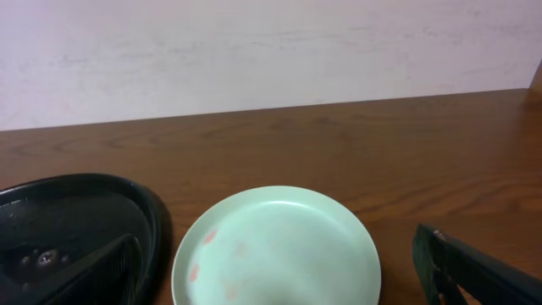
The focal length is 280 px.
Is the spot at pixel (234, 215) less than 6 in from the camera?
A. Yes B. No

B

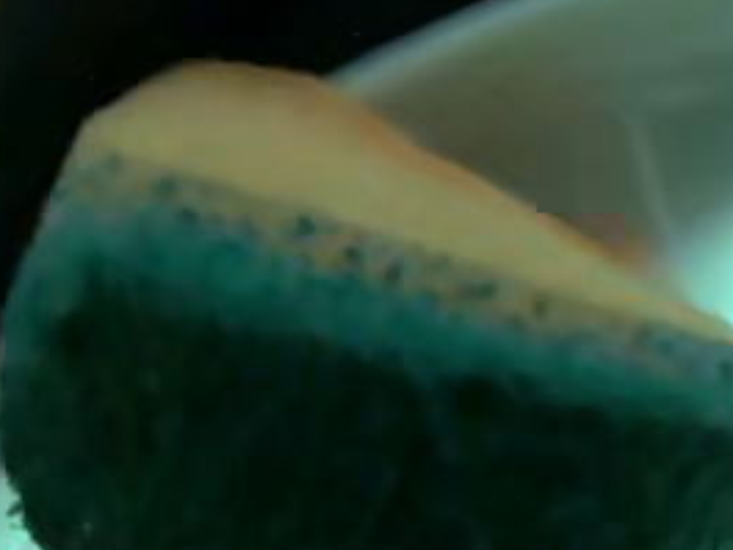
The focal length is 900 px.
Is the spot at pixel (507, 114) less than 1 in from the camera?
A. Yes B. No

B

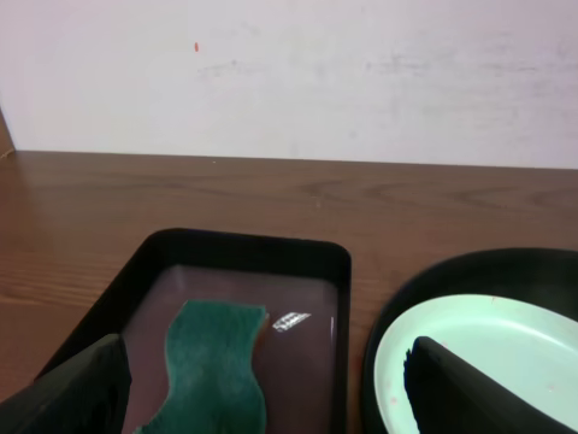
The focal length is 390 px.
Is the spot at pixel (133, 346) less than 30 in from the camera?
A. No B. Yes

B

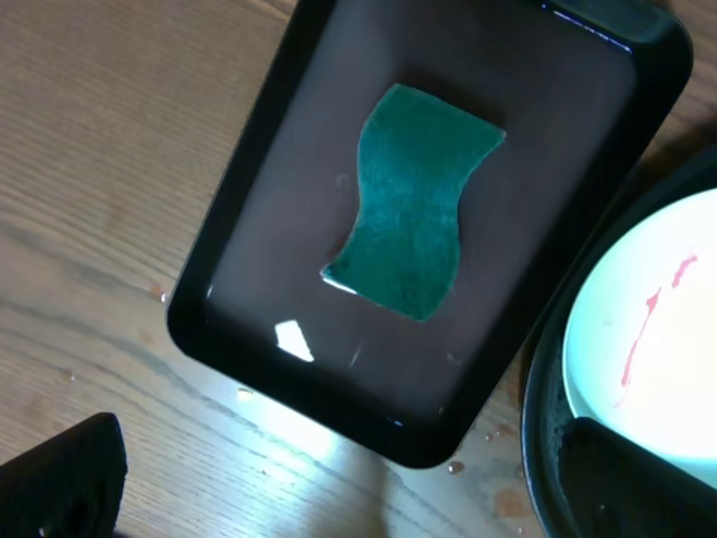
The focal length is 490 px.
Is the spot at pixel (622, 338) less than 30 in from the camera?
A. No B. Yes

B

